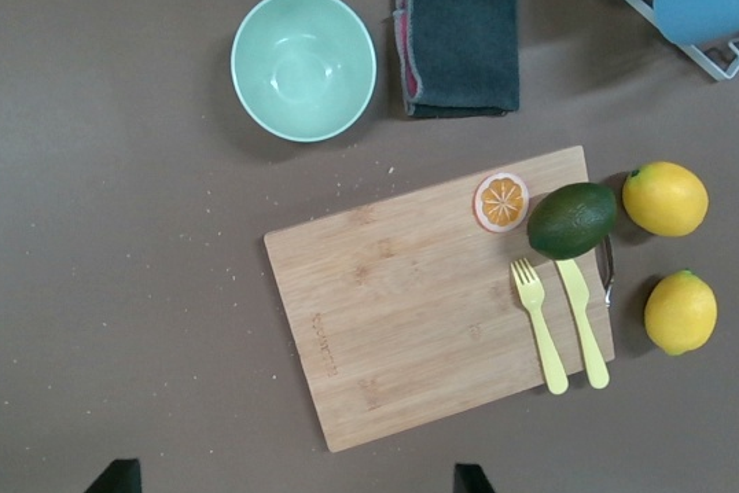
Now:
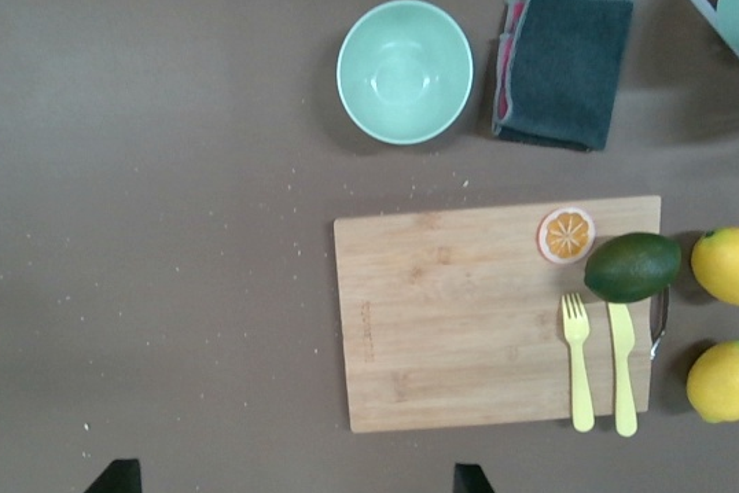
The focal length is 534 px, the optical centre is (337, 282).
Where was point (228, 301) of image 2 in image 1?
[168, 346]
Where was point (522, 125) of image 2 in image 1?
[435, 99]
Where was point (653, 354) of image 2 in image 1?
[608, 302]
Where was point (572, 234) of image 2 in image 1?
[507, 199]
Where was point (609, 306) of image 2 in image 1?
[557, 264]
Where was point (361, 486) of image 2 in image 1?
out of view
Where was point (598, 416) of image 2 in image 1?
[570, 375]
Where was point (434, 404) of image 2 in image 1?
[409, 403]
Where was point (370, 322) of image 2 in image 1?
[324, 333]
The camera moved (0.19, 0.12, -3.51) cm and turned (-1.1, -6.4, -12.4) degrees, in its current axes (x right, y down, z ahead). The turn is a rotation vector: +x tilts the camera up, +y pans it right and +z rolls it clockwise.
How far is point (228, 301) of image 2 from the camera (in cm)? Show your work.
Match in image 1: (168, 346)
Lens distortion: small
Corrected for the turn = (168, 346) rotated by (1.1, 6.4, 12.4) degrees = (223, 304)
Disparity in x = 223 - 228 = -5 px, too small to triangulate
Depth ≈ 57.5 cm
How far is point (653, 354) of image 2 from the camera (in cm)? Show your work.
Match in image 1: (608, 302)
Lens distortion: small
Corrected for the turn = (608, 302) rotated by (1.1, 6.4, 12.4) degrees = (676, 361)
Disparity in x = 676 - 653 = 23 px
Pixels from centre = 676 - 337 = 339 px
Depth = (focal length × move right - pixels from centre × move ahead) / disparity = (534 × 0.19 - 339 × (-3.51)) / 23 = (101.46 - (-1189.89)) / 23 = 1291.35 / 23 = 56.1 cm
